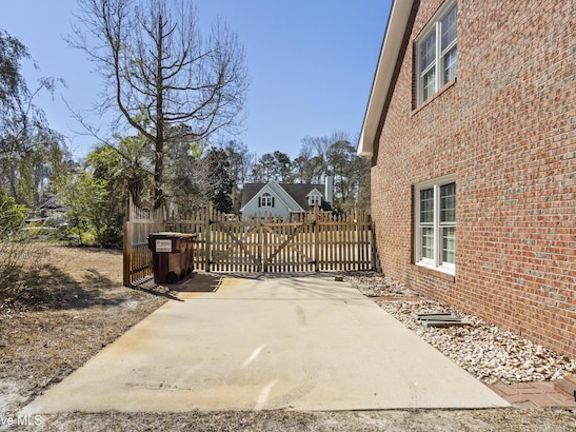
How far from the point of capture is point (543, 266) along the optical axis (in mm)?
4537

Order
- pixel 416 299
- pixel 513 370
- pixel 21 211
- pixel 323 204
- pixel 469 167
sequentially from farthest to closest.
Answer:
pixel 323 204, pixel 21 211, pixel 416 299, pixel 469 167, pixel 513 370

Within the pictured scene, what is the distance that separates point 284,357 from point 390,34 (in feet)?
27.4

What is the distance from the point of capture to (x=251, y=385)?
354 cm

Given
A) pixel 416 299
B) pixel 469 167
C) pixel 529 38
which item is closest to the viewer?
pixel 529 38

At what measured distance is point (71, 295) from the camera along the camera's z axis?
24.0ft

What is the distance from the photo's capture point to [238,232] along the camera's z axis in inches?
459

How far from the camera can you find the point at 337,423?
2.88 meters

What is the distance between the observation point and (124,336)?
5.01 metres

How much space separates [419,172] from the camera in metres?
8.15

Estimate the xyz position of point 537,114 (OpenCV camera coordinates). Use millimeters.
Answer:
(2986, -1216, 4679)

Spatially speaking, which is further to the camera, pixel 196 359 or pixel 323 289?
pixel 323 289

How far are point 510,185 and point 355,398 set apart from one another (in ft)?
11.8

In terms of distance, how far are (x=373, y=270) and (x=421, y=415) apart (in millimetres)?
8708

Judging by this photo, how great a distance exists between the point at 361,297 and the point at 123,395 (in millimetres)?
5425

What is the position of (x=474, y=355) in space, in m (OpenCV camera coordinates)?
(2.09, 1.57, 4.39)

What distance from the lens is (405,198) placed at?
29.5ft

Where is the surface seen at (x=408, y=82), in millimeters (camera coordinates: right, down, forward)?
(2786, -3091, 9046)

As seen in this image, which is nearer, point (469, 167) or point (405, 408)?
point (405, 408)

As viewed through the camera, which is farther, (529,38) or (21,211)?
(21,211)

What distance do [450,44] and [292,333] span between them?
6.03m

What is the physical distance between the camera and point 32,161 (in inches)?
445

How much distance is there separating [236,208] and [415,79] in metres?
44.5
